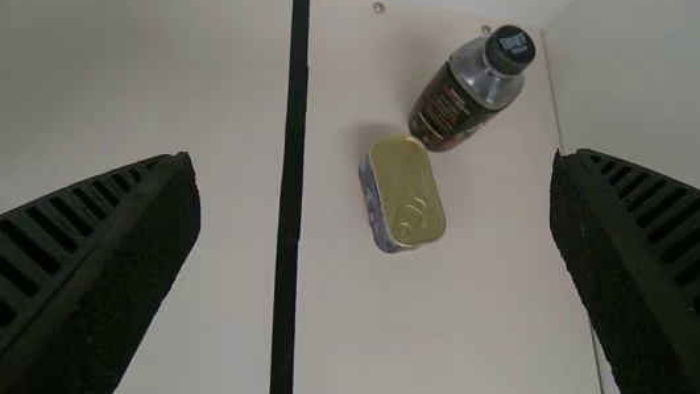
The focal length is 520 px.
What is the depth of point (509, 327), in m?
0.496
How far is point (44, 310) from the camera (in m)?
0.067
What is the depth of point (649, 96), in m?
0.501
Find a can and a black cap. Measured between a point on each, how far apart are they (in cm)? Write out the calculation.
Can: at (406, 219), depth ≈ 45.2 cm
Black cap: at (509, 48), depth ≈ 41.7 cm
Gap across the image ≈ 16.6 cm
Depth gap = 45.2 - 41.7 = 3.5 cm
Straight-line distance = sqrt(gap across the image^2 + depth gap^2) = sqrt(16.6^2 + 3.5^2) = 17.0 cm
